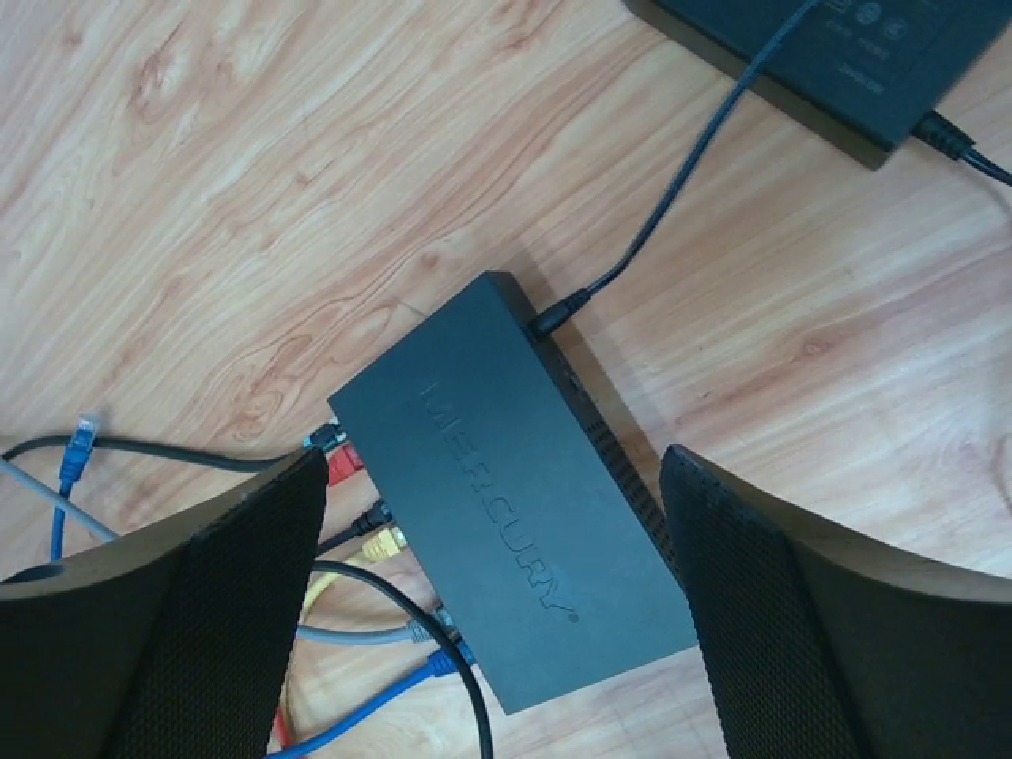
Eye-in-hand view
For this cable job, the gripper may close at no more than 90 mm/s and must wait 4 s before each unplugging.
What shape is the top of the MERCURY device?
Rectangular
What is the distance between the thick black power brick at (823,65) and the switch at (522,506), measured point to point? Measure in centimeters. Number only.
17.6
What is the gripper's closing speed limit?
The gripper's closing speed limit is 90 mm/s.
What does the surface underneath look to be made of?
Wood or wood-effect laminate
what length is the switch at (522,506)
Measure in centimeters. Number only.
15.7
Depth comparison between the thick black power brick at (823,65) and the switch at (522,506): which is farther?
switch
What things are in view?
MERCURY network box, power brick, cables, gripper fingers
